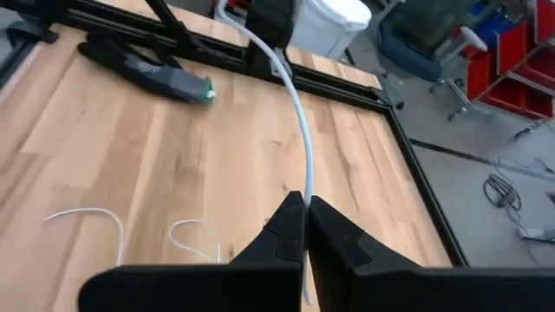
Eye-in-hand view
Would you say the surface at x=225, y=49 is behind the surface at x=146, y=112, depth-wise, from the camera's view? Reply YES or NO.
YES
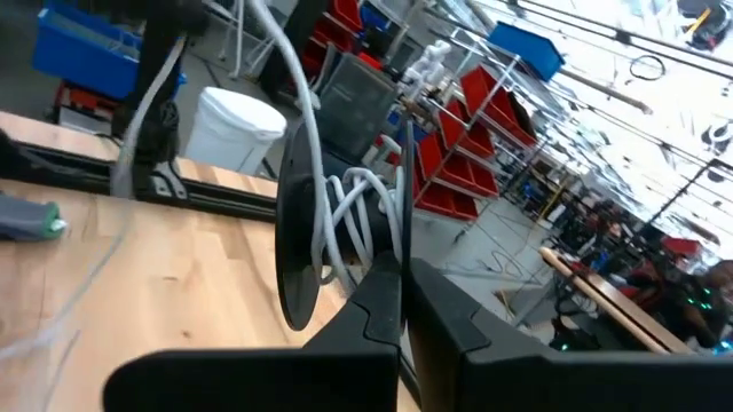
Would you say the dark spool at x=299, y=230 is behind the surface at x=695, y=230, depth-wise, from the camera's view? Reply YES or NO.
NO
